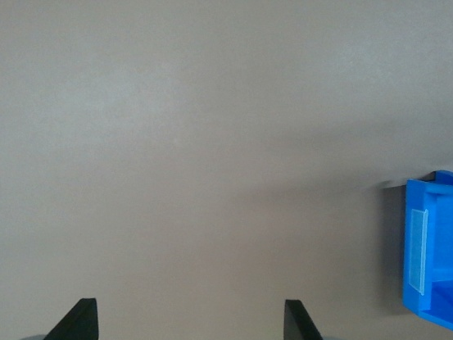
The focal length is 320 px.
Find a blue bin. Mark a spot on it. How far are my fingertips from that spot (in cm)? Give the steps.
Where the fingertips would meet: pixel (191, 320), depth ~ 16.4 cm
Blue bin: pixel (448, 264), depth ~ 59.4 cm
Forward = object depth - fingertip depth = 59.4 - 16.4 = 43.0 cm
Right of the fingertips ~ 45.8 cm
Down from the fingertips ~ 5.9 cm
Straight-line distance = sqrt(forward**2 + right**2 + down**2) = sqrt(43.0**2 + 45.8**2 + 5.9**2) = 63.1 cm
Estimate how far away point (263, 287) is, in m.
0.635
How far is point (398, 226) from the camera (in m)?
0.589
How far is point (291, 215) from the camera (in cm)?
59.6
